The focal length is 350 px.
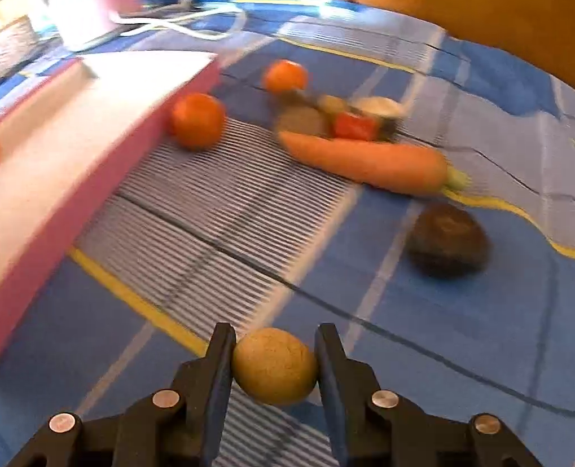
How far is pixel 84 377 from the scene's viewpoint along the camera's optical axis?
129 mm

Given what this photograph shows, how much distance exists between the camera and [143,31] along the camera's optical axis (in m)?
0.426

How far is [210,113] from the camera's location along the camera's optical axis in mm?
211

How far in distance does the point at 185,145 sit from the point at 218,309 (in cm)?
12.2

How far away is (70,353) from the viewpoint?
0.136 metres

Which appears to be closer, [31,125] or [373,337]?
[373,337]

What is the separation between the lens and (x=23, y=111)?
260 millimetres

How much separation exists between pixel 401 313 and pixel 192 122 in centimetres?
16.7

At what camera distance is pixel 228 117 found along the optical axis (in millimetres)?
256

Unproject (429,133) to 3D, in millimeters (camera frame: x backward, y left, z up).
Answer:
(-244, -109, 77)

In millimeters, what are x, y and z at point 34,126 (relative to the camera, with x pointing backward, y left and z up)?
(-267, 251, 109)

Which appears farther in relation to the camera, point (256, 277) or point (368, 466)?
point (256, 277)

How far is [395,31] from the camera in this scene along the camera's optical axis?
1.127 feet

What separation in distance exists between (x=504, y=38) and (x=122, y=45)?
1.701 feet

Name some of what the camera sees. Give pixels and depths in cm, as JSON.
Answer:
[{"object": "blue checked cloth", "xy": [536, 355], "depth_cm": 12.9}, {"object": "tray", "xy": [67, 163], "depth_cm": 22.3}, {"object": "small round yellow-brown fruit", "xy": [275, 374], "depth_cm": 9.9}, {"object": "red tomato", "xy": [352, 124], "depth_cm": 21.6}, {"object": "dark round fruit", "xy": [447, 237], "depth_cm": 15.6}, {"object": "carrot", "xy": [367, 166], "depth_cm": 19.5}]

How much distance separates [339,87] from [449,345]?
0.768 feet

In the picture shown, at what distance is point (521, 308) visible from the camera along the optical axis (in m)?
0.146

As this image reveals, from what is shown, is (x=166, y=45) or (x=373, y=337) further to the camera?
(x=166, y=45)
